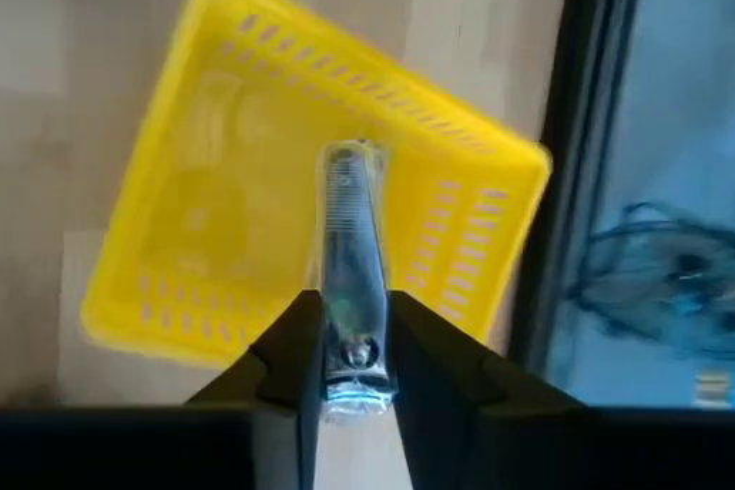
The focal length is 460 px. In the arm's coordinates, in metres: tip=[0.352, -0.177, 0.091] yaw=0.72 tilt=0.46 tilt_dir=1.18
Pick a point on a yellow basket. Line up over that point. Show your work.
Yellow basket: at (215, 249)
Going straight down, the gripper lands at: (244, 243)
Gap right in the image ≈ -0.013 m
Gap up in the image ≈ -0.002 m
Image right, in the arm's axes = (cos(yaw), sin(yaw)) = (cos(0.72), sin(0.72)) = (0.752, 0.659)
Image up, in the arm's axes = (-sin(yaw), cos(yaw)) = (-0.659, 0.752)
Move = gap right × image right + gap up × image up = -0.013 × (0.752, 0.659) + (-0.002) × (-0.659, 0.752) = (-0.008, -0.010) m
Goal = tip + move = (0.352, -0.177) + (-0.008, -0.010) = (0.344, -0.187) m
Distance to move = √((-0.008)² + (-0.010)²) = 0.013 m
Already lined up (within 0.02 m)? 0.013 < 0.02, so yes
